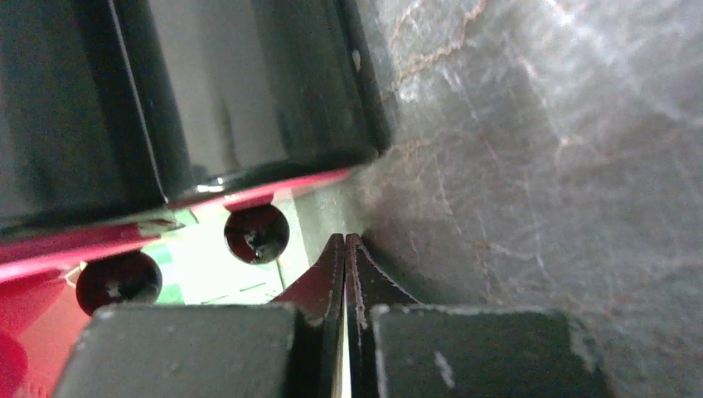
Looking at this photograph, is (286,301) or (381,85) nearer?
(286,301)

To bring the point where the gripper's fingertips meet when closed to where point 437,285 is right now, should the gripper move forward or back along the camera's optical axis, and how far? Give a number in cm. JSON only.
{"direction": "back", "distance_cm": 4.5}

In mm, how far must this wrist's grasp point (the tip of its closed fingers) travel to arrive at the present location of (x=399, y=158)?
54

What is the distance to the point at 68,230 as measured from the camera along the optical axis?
0.234 feet

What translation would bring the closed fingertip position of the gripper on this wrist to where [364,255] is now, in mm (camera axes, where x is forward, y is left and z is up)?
(-35, -6, -1)

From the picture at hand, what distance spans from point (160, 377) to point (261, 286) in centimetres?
33.3

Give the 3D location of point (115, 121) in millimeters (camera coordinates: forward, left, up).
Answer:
(80, 53, 18)

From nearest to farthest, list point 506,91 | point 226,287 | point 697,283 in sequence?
point 697,283 < point 506,91 < point 226,287

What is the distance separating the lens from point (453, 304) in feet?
0.327

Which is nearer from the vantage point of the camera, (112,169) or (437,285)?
(112,169)

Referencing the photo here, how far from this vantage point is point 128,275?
0.485 ft

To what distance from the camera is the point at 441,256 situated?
100mm

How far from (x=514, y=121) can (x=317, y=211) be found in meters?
0.138

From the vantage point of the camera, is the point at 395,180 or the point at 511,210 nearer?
the point at 511,210

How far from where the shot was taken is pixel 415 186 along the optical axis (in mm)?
103

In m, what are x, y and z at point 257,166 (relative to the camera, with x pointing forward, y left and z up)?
(0.083, 0.021, 0.008)

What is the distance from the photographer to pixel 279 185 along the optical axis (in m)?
0.090

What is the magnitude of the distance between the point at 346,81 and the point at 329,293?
2.28 inches

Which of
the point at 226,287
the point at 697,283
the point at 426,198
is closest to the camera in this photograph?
the point at 697,283

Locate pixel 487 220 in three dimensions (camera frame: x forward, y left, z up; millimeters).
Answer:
(80, -31, -4)

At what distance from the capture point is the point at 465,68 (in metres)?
0.076

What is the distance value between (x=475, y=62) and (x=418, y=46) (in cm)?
2.0

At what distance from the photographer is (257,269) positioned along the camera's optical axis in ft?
1.141

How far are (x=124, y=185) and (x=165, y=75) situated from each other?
1.06 inches

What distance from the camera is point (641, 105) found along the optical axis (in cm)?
4.9

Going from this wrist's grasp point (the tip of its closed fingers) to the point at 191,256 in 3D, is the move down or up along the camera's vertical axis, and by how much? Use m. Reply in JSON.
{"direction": "down", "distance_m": 0.034}
